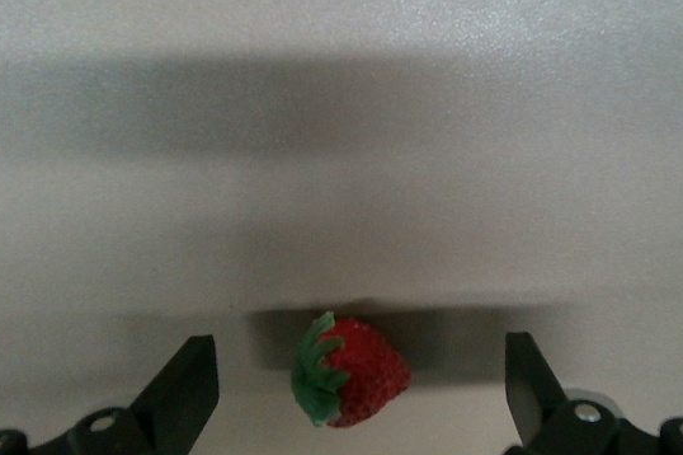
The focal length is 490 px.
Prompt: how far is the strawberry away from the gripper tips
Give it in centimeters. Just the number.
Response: 2.2

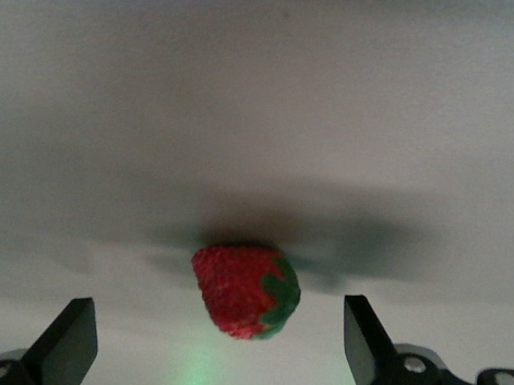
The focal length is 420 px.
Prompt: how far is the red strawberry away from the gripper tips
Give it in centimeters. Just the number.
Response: 3.4

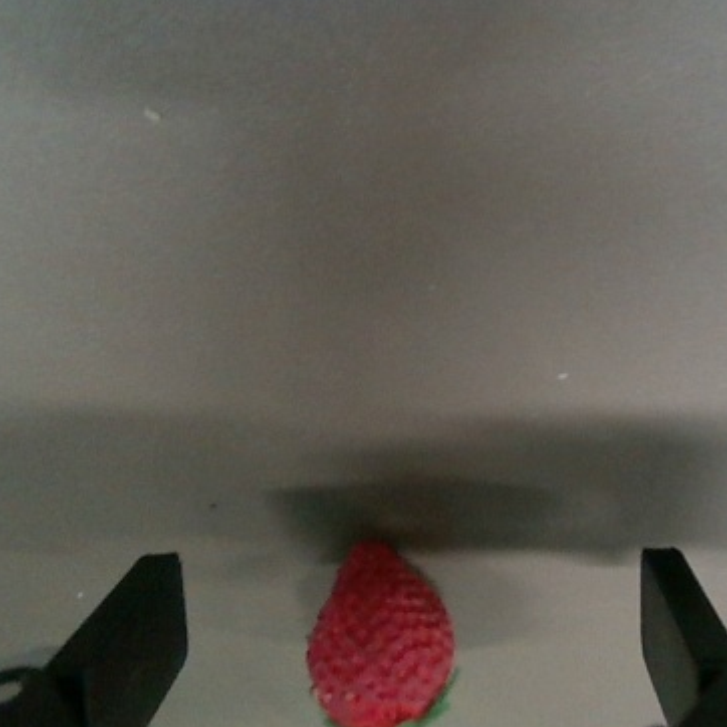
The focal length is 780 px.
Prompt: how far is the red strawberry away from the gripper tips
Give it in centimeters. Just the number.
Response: 1.7

